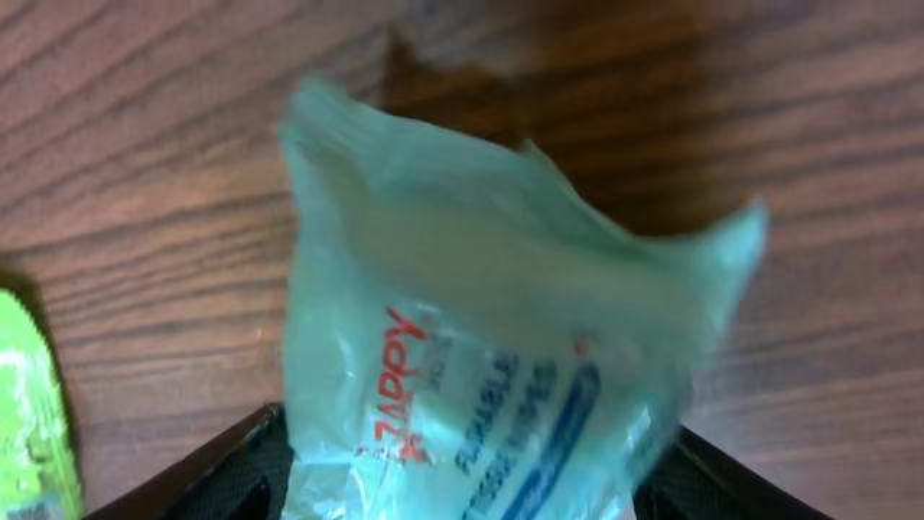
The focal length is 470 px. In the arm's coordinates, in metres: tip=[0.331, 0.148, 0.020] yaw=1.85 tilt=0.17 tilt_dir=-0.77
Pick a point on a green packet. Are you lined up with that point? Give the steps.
Green packet: at (39, 484)
Going straight down, the gripper lands at: (456, 429)
Error right in the image: about -0.157 m
Error up in the image: about -0.079 m
Image right, in the arm's axes = (cos(yaw), sin(yaw)) = (cos(1.85), sin(1.85)) = (-0.276, 0.961)
Image up, in the arm's axes = (-sin(yaw), cos(yaw)) = (-0.961, -0.276)
Move = error right * image right + error up * image up = -0.157 * (-0.276, 0.961) + (-0.079) * (-0.961, -0.276) = (0.119, -0.129) m
New position = tip + move = (0.331, 0.148) + (0.119, -0.129) = (0.450, 0.019) m
Distance to move = sqrt(0.119^2 + (-0.129)^2) = 0.176 m
Lined up (within 0.02 m)? 0.176 >= 0.02, so no
